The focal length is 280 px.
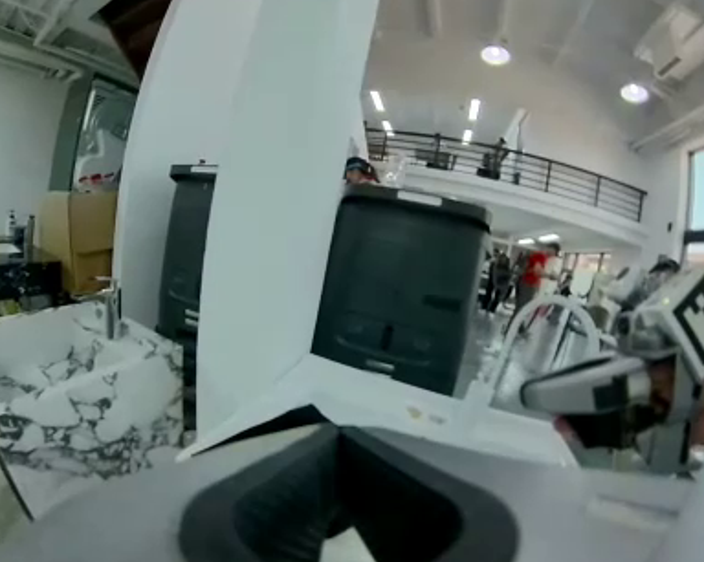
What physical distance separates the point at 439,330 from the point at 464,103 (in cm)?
622.6

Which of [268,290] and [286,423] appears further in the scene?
[268,290]

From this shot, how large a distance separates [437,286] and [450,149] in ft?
19.817

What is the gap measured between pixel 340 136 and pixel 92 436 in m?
0.897

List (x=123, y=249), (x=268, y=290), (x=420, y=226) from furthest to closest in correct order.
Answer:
(x=123, y=249)
(x=420, y=226)
(x=268, y=290)

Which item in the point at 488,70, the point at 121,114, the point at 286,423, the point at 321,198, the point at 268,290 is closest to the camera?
the point at 286,423

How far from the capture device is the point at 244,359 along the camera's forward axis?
23.12 inches

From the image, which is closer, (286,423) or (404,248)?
(286,423)

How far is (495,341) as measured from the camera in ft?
11.365

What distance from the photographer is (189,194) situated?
100.8 centimetres

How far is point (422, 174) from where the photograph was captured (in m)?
5.705

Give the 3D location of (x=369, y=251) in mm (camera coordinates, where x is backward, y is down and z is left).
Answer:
(-917, -98, -58)

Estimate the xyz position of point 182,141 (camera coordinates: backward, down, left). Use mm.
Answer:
(-1163, -713, 836)

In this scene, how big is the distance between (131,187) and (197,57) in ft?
2.454

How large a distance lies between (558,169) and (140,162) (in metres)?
7.055

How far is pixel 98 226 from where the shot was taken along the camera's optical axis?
950mm

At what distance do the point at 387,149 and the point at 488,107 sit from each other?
2.389m

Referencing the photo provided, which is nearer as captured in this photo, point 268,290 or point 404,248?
point 268,290

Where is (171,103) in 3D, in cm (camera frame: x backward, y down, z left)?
(-103.6, -86.4, 84.0)

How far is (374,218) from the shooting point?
0.904 metres

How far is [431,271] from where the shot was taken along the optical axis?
883 millimetres

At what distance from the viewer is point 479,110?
205.61 inches

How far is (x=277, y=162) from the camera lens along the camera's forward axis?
1.737ft
